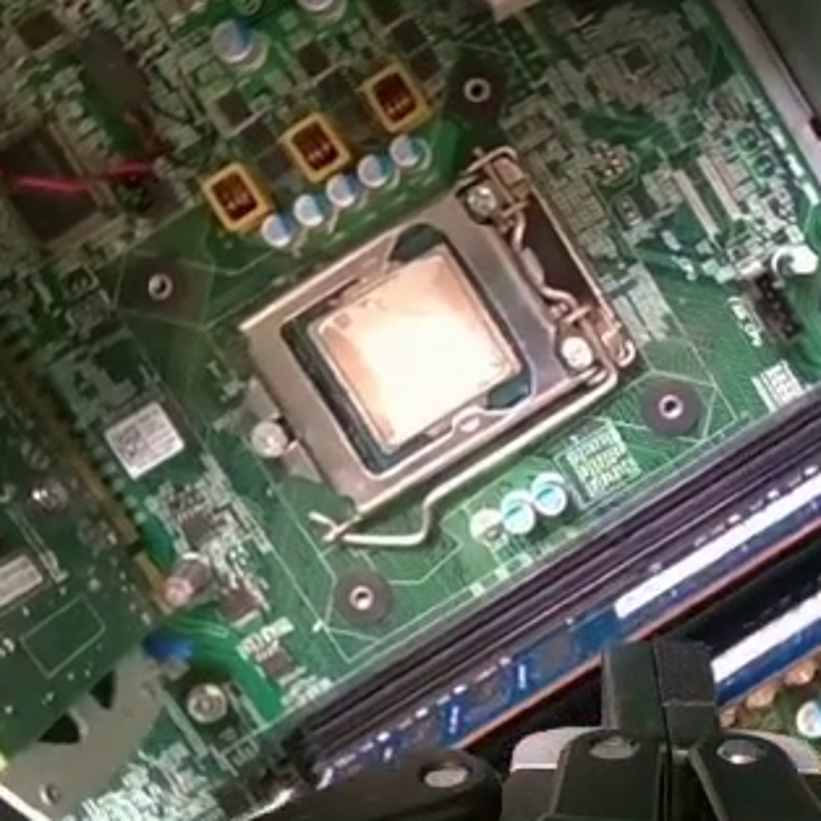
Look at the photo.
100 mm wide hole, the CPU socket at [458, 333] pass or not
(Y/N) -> Y
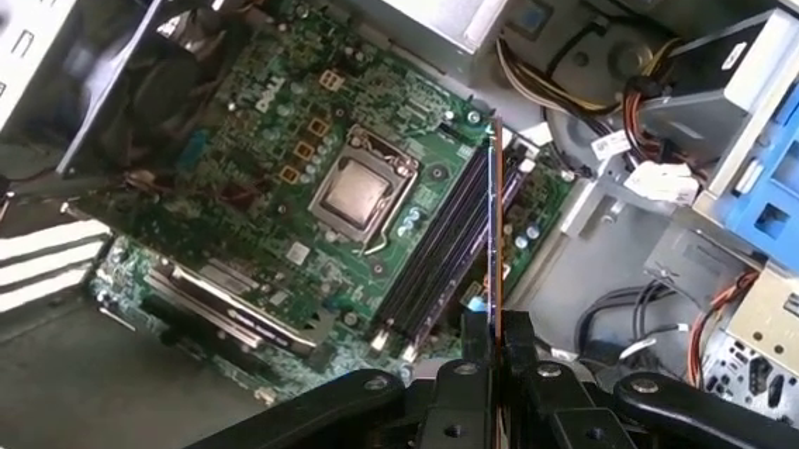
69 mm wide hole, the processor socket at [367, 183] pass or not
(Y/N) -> Y
